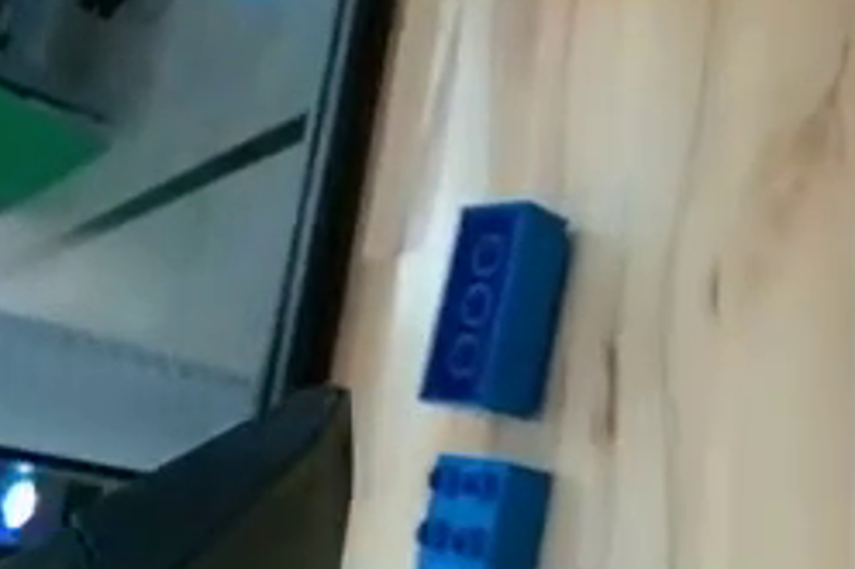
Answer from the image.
[request] Looking at this picture, how long is the blue block @ (487, 370)?
[reply] Looks like 6.5 cm.
[request] Tell me the distance between the camera and the blue block @ (487, 370).
[reply] I'd say 33.1 cm.
